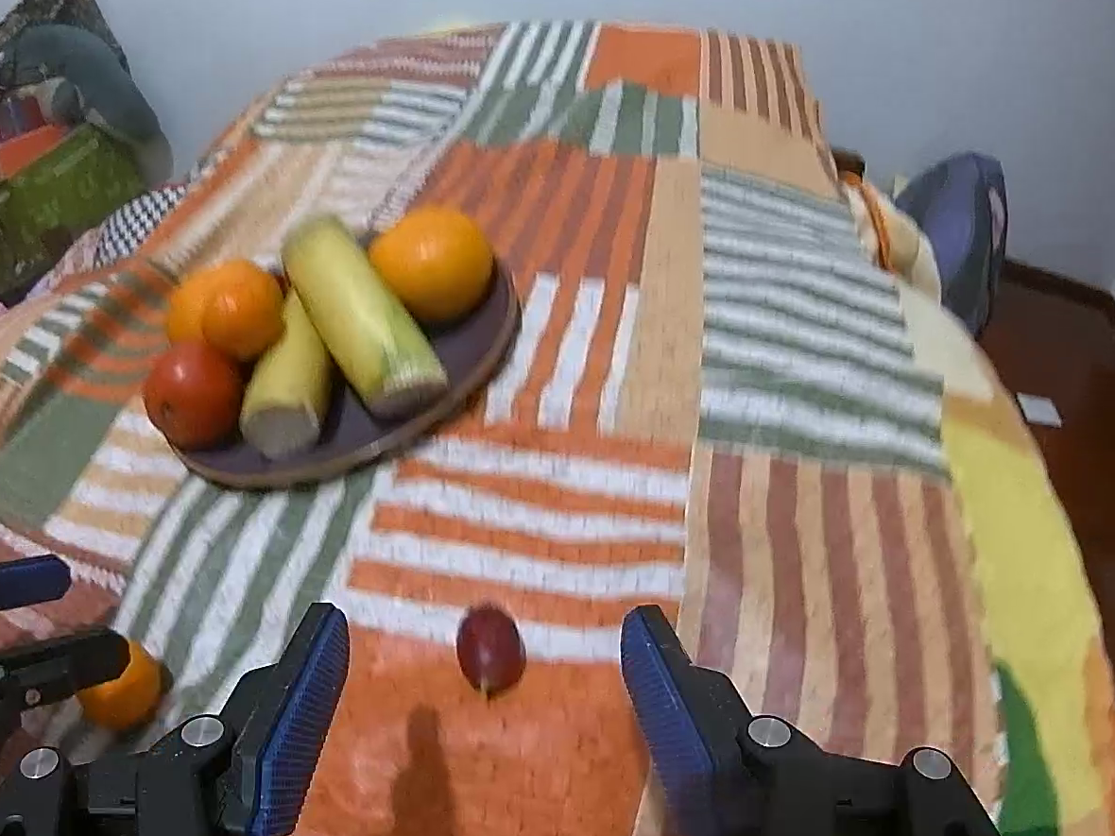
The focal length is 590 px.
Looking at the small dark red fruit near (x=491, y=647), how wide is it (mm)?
20

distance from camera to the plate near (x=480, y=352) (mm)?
253

